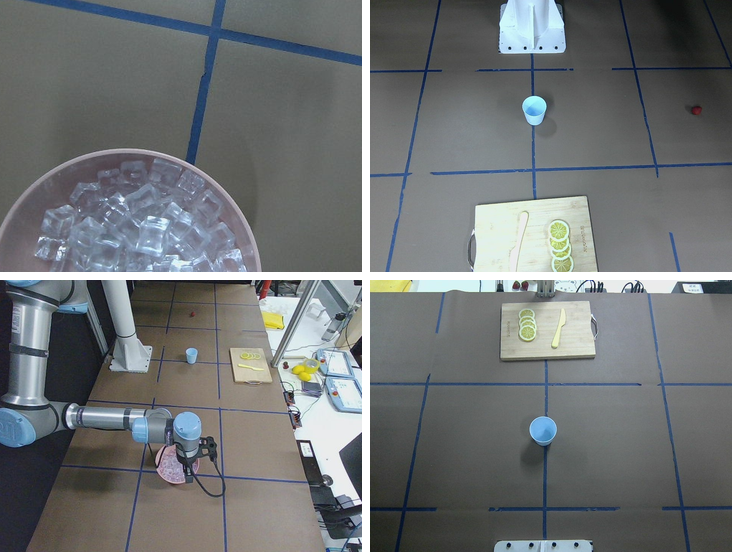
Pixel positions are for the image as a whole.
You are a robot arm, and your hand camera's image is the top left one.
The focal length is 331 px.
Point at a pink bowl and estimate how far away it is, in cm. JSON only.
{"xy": [40, 194], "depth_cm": 25.7}
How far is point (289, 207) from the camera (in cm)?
34.6
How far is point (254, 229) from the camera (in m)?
0.345
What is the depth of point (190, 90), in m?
0.341
